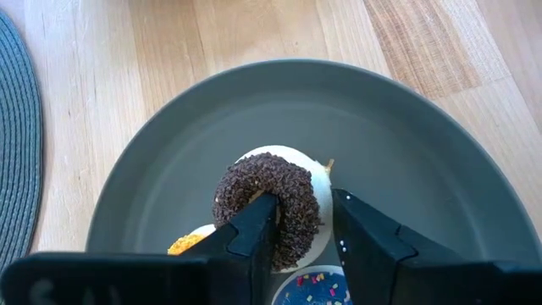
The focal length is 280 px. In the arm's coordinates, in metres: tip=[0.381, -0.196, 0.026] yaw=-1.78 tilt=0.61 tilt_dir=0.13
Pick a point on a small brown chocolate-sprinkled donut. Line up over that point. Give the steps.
Small brown chocolate-sprinkled donut: at (298, 202)
Where the gripper would land: (298, 202)
Offset right in the picture ≈ 0.000 m
Offset up in the picture ≈ -0.001 m
Picture right, in the arm's axes = (cos(yaw), sin(yaw)) = (cos(-1.78), sin(-1.78)) = (-0.208, -0.978)
Picture up, in the arm's axes = (-sin(yaw), cos(yaw)) = (0.978, -0.208)
Move = offset right * picture right + offset up * picture up = 0.000 * (-0.208, -0.978) + (-0.001) * (0.978, -0.208) = (-0.001, 0.000) m
New position = tip + move = (0.381, -0.196) + (-0.001, 0.000) = (0.380, -0.196) m
Length of the move = sqrt((-0.001)^2 + 0.000^2) = 0.001 m
Lined up before the move (within 0.02 m)? 0.001 < 0.02, so yes
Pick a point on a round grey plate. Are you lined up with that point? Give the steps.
Round grey plate: at (406, 152)
Where the gripper would land: (298, 202)
Offset right in the picture ≈ 0.050 m
Offset up in the picture ≈ 0.025 m
Picture right, in the arm's axes = (cos(yaw), sin(yaw)) = (cos(-1.78), sin(-1.78)) = (-0.208, -0.978)
Picture up, in the arm's axes = (-sin(yaw), cos(yaw)) = (0.978, -0.208)
Move = offset right * picture right + offset up * picture up = 0.050 * (-0.208, -0.978) + 0.025 * (0.978, -0.208) = (0.014, -0.054) m
New position = tip + move = (0.381, -0.196) + (0.014, -0.054) = (0.395, -0.250) m
Length of the move = sqrt(0.014^2 + (-0.054)^2) = 0.056 m
Lined up (within 0.02 m)? 0.056 >= 0.02, so no
